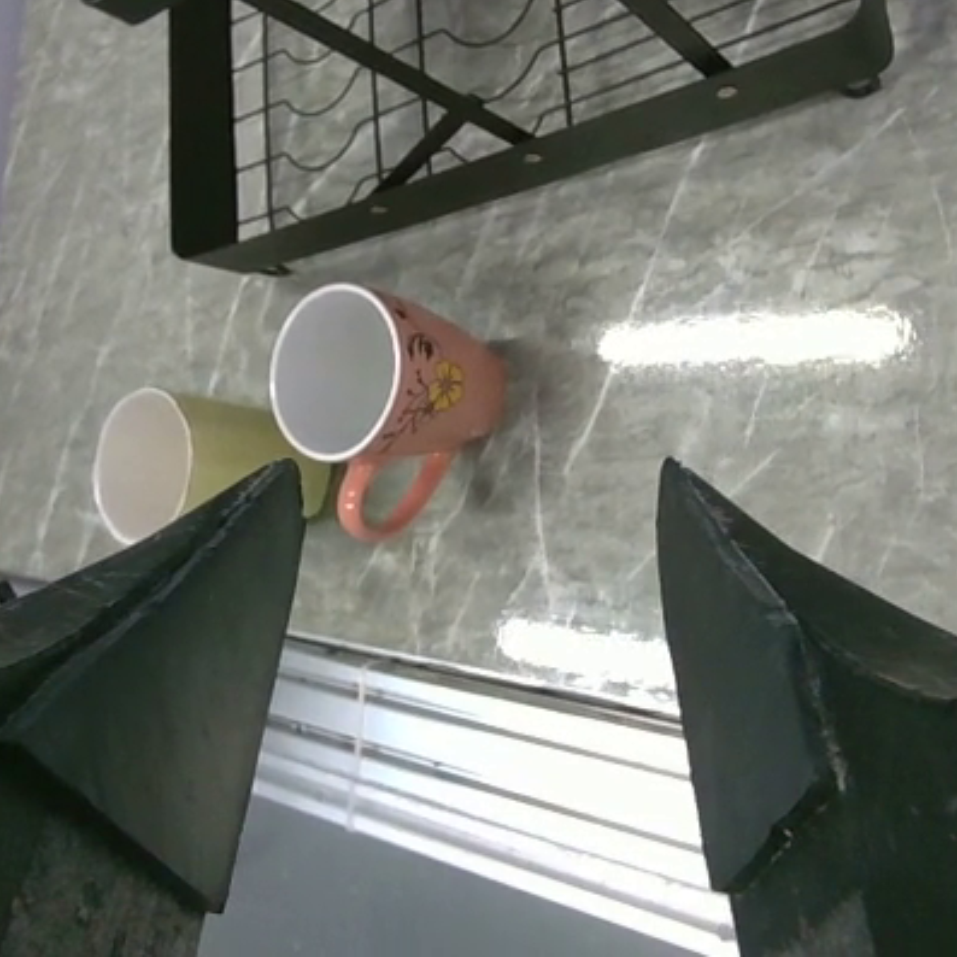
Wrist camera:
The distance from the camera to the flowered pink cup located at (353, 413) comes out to 18.3 inches.
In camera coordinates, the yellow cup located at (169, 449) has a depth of 20.3 inches.
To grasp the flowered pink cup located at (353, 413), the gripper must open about 4.3 inches.
